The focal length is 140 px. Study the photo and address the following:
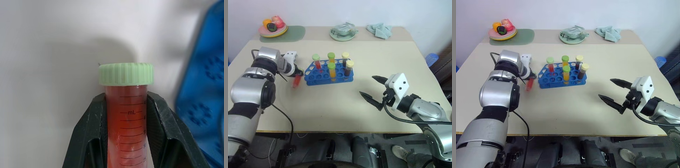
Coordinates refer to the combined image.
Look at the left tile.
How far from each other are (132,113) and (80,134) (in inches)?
1.29

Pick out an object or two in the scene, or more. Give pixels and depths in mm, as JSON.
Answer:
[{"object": "loose red tube", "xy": [126, 129], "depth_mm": 82}]

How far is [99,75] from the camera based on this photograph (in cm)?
8.7

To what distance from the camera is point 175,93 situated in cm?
11.4

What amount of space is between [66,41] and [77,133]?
6.5cm

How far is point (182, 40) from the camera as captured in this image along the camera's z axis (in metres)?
0.108

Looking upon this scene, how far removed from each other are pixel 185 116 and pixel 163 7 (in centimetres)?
8.9

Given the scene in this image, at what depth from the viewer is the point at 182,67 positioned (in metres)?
0.112

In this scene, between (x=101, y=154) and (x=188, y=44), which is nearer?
(x=101, y=154)

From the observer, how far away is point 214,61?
0.109 meters

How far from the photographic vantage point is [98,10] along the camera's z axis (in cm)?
9.7

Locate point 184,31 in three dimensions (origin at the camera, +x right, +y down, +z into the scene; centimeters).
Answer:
(5.7, -4.2, 10.7)

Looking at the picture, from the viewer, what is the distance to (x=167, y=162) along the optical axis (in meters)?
0.062

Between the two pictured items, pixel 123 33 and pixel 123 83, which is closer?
pixel 123 83

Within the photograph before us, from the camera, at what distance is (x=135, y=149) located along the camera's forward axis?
8.4 cm

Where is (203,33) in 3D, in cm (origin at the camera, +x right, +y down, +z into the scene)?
(7.6, -4.2, 11.2)

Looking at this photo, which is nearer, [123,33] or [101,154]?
[101,154]
